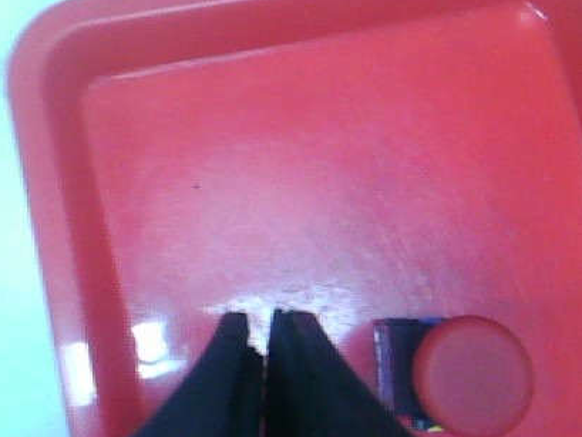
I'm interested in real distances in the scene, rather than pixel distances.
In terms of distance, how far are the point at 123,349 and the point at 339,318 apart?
0.294ft

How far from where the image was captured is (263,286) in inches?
11.58

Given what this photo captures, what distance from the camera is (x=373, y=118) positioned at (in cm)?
31.2

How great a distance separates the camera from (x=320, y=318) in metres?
0.294

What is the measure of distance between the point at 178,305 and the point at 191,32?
4.52 inches

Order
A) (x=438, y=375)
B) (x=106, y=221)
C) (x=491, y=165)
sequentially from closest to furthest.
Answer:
(x=438, y=375)
(x=106, y=221)
(x=491, y=165)

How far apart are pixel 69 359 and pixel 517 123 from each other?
21.5 cm

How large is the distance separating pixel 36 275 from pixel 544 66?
0.243 metres

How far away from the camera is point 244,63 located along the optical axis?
310mm

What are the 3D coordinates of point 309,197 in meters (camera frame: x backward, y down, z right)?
(-0.303, -0.009, 0.008)

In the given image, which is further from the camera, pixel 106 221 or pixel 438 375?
pixel 106 221

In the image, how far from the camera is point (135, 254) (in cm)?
29.1

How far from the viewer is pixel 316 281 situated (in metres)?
0.297

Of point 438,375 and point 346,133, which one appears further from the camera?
point 346,133

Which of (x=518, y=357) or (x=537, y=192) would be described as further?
(x=537, y=192)

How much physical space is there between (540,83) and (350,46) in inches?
3.47

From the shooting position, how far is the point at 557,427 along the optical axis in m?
0.294

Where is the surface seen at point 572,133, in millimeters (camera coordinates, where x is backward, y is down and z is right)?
(-319, -39, 127)

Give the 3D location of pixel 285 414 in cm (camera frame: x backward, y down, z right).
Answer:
(-10.2, 2.9, -0.1)

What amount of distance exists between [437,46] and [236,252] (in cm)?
13.2

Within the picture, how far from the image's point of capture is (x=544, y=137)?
317mm

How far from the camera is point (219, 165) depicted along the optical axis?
0.302 m

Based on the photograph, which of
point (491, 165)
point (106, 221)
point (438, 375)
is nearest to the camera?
point (438, 375)
